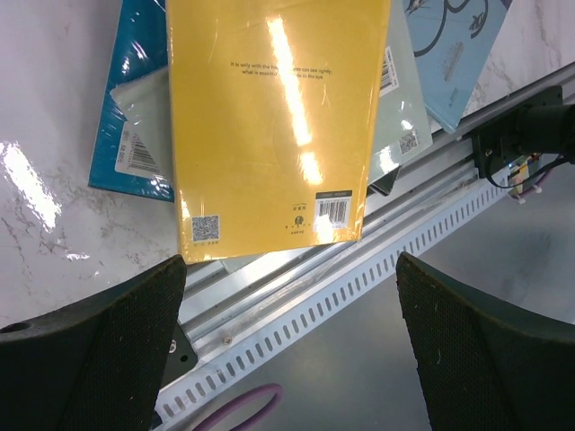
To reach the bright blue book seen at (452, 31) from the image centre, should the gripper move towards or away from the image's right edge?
Towards

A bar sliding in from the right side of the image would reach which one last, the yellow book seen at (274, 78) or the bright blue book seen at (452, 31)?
The yellow book

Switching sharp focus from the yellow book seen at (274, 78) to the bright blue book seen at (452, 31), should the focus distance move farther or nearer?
Farther

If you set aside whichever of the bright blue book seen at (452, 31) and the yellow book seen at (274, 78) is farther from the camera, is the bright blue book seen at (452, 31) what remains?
No

